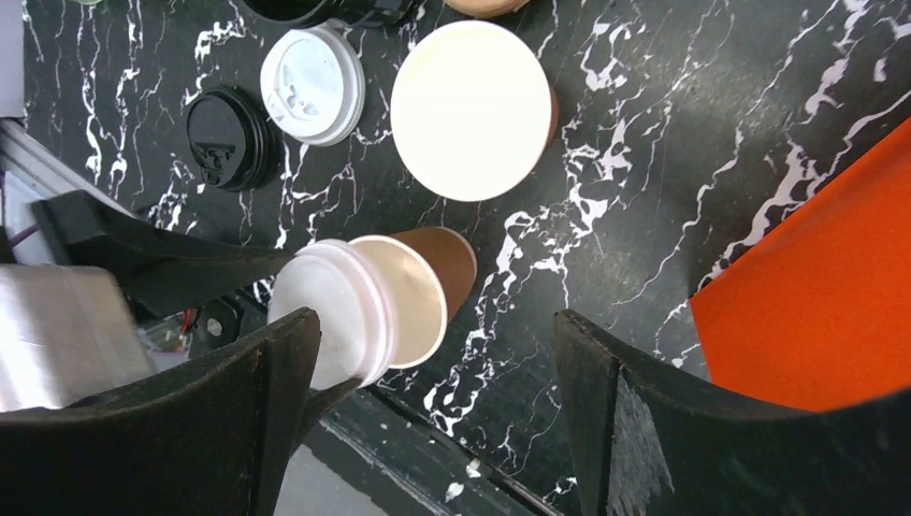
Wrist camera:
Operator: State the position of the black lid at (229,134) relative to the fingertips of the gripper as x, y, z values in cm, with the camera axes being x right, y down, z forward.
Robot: -18.6, -12.7, 24.6
